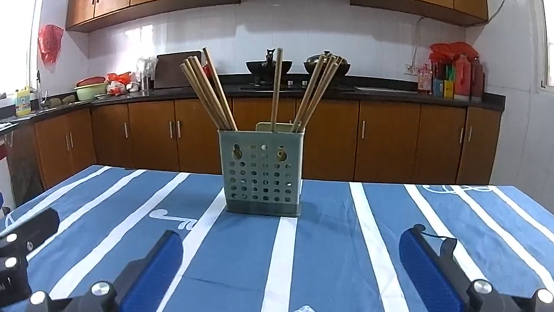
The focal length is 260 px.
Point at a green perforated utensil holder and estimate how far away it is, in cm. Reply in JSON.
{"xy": [260, 160], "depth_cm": 40.1}
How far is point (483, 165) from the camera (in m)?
1.60
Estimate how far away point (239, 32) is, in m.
1.89
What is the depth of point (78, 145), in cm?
139.1
